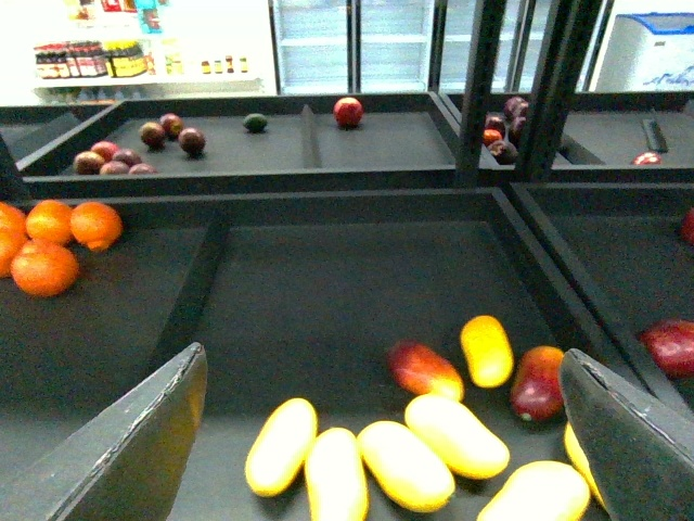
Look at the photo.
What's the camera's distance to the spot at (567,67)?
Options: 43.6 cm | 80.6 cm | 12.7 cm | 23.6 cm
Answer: 80.6 cm
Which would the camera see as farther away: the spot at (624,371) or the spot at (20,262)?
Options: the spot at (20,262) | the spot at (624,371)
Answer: the spot at (20,262)
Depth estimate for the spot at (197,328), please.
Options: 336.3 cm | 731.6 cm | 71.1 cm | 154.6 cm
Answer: 71.1 cm
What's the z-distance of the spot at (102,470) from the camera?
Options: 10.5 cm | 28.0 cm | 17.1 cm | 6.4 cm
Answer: 6.4 cm
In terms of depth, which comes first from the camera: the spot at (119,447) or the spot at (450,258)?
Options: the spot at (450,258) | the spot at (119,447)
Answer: the spot at (119,447)
